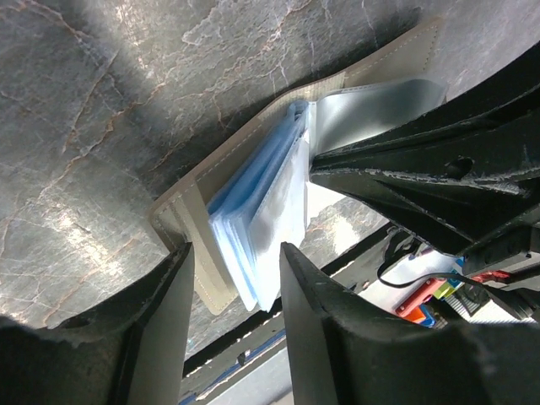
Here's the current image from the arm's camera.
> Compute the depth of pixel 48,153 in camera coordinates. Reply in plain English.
Around 0.106 m.
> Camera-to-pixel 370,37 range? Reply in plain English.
Maybe 0.161 m.
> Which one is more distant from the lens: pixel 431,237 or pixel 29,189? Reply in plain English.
Pixel 431,237 sits farther back.
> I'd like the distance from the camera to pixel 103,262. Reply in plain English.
Looks like 0.154 m.
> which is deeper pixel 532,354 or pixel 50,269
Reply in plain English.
Looks like pixel 50,269.
